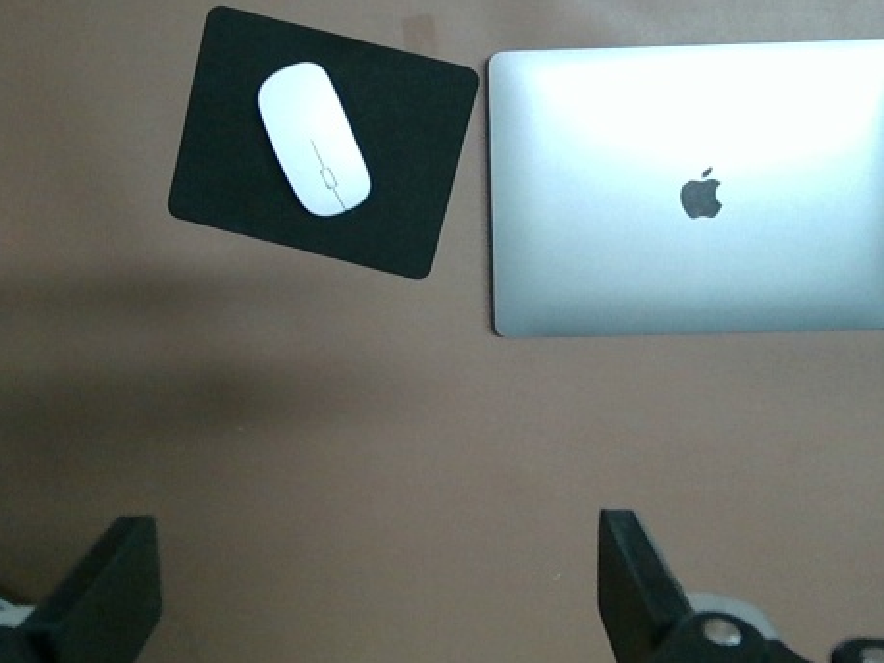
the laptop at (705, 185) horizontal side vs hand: Right.
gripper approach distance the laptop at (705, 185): 388 mm.
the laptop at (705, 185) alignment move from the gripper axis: 211 mm right / 73 mm up.
